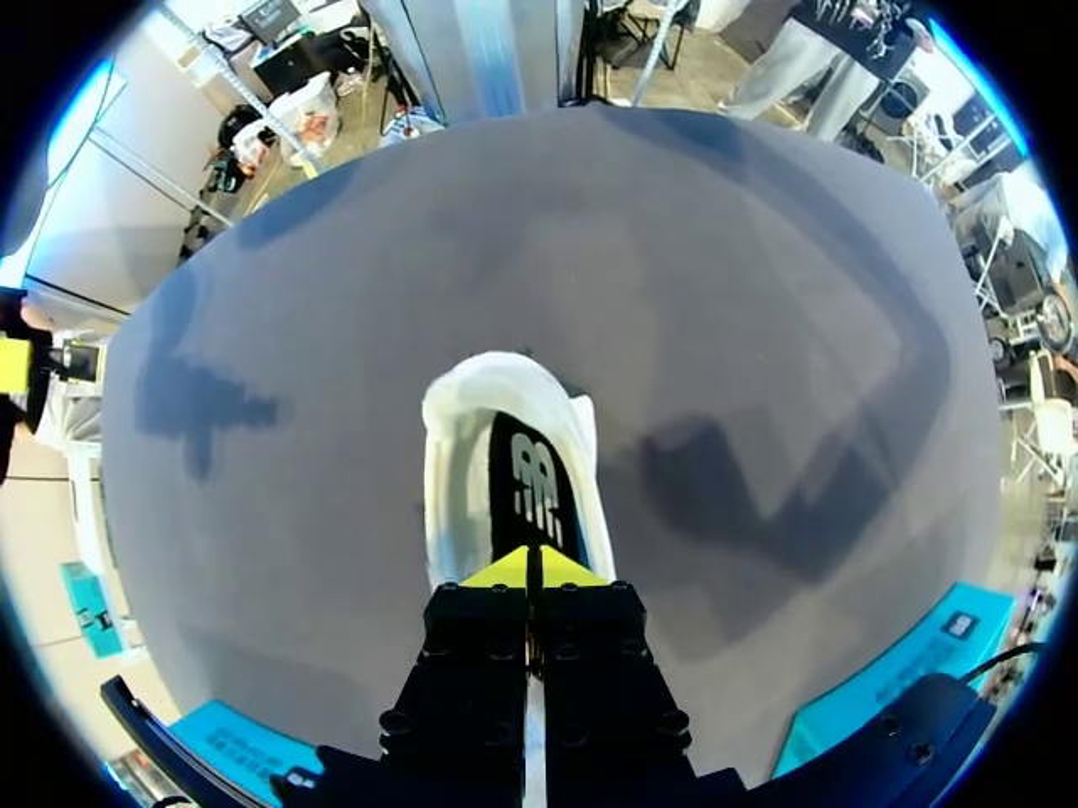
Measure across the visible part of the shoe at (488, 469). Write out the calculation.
Physical span ≈ 7.1 cm
Opposite edges: (425, 472), (595, 464)
Span in the image = √((595 − 425)² + (472 − 464)²) = 170 px
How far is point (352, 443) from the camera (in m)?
0.237
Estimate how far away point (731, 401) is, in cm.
22.3
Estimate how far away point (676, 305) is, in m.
0.232
